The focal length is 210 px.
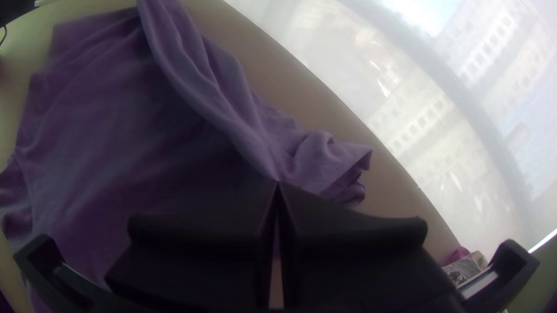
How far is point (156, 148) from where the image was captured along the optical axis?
0.600 feet

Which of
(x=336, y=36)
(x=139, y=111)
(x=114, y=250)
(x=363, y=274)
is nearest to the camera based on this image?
(x=363, y=274)

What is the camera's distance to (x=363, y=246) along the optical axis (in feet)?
0.129

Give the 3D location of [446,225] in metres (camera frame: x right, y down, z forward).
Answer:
(0.334, 0.152, 0.316)

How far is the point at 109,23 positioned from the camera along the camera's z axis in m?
0.229

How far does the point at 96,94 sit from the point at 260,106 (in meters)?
0.211

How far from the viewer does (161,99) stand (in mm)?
212

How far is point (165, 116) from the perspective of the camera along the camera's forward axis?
0.676 ft

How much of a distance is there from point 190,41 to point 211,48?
0.124ft

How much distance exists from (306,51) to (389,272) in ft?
2.354

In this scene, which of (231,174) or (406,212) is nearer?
(231,174)

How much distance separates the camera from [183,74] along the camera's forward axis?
201 mm

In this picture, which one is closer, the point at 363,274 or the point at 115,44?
the point at 363,274

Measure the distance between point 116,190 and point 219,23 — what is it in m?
0.388

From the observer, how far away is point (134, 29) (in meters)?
0.237

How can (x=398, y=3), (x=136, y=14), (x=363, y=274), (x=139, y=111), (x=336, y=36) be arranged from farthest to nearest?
(x=336, y=36) > (x=398, y=3) > (x=136, y=14) > (x=139, y=111) > (x=363, y=274)

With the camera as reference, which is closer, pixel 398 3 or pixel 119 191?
pixel 119 191

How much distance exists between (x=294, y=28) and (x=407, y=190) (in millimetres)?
614

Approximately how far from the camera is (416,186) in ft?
1.111

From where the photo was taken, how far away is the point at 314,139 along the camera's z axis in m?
0.215

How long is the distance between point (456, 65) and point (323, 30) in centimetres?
41.8

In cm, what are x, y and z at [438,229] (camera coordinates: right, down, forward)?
(29.4, 14.8, 30.0)

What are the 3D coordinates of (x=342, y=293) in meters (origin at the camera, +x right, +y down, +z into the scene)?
(0.012, 0.026, 0.033)
